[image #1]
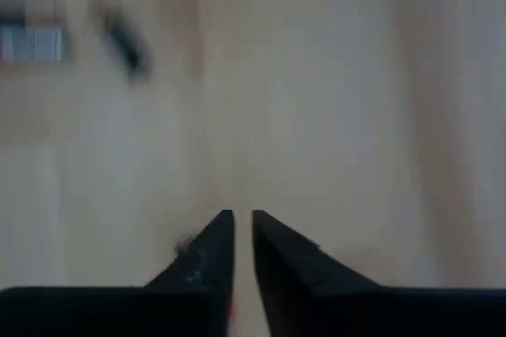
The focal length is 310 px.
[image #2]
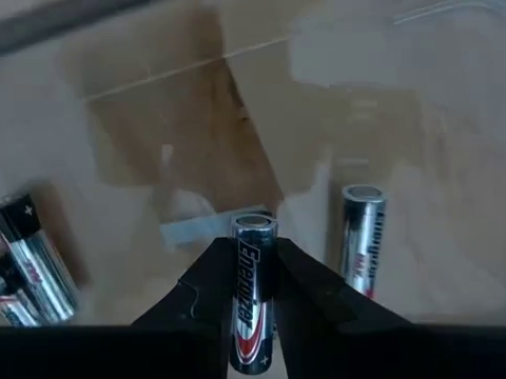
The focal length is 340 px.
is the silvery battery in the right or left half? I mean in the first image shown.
Left
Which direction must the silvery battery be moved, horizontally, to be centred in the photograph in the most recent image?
Right
